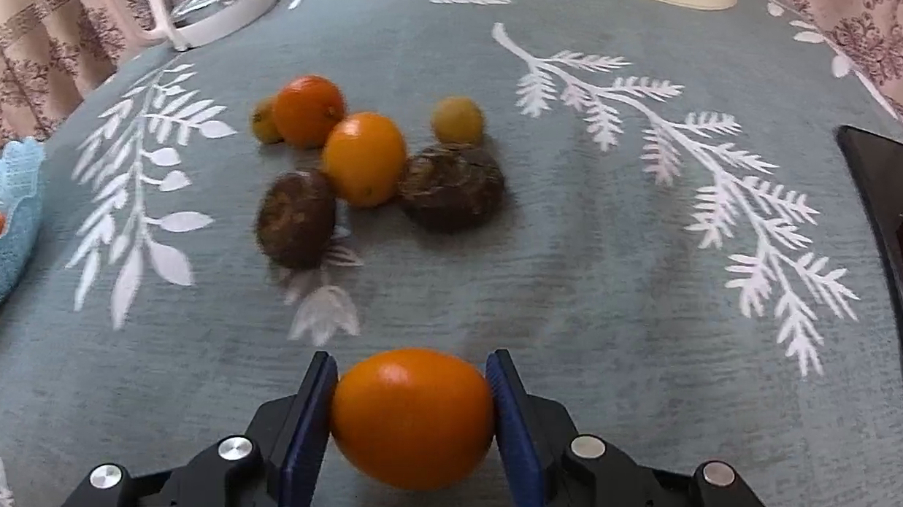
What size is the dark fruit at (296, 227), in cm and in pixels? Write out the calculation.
Real size ≈ 3.9 cm
Endpoints: (296, 171), (296, 268)
Size in the image = 268 - 171 = 97 px
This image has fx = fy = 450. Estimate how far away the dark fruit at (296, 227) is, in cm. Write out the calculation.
Depth = focal length * real size / size in the image = 450 * 3.9 / 97 = 18.1 cm
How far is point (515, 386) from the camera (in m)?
0.097
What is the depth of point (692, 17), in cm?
25.9
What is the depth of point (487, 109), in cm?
22.5
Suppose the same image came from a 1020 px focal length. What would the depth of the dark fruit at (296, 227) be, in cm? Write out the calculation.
Depth = focal length * real size / size in the image = 1020 * 3.9 / 97 = 41.0 cm
